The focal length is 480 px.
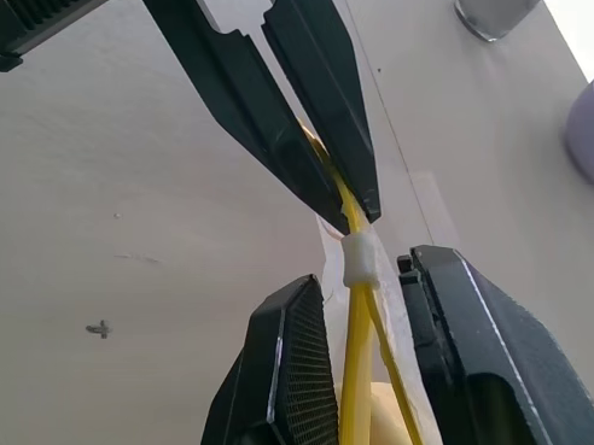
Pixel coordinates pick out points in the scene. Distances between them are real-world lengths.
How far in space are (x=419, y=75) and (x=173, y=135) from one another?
229mm

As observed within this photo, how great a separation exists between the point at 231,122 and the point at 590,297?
385 mm

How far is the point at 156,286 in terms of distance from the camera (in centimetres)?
18.6

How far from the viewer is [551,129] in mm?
475

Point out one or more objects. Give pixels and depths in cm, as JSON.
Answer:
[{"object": "yellow seal strip", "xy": [361, 351], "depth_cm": 9.1}]

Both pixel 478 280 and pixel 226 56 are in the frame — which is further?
pixel 226 56

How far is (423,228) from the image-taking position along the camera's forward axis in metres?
0.294

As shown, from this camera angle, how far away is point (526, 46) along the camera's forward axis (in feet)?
1.739

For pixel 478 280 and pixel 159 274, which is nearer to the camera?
pixel 478 280

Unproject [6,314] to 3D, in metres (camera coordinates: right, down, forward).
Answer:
(-0.092, 0.029, 0.153)

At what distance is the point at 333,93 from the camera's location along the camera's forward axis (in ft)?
0.361

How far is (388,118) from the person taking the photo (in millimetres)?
322

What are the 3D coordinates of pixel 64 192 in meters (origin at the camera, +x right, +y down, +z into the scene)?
(-0.087, -0.011, 0.181)

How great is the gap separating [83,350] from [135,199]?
0.064m

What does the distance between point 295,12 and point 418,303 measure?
7.1cm

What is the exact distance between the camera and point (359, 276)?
0.309ft

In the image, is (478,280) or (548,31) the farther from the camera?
(548,31)

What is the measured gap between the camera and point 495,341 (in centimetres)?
6.0
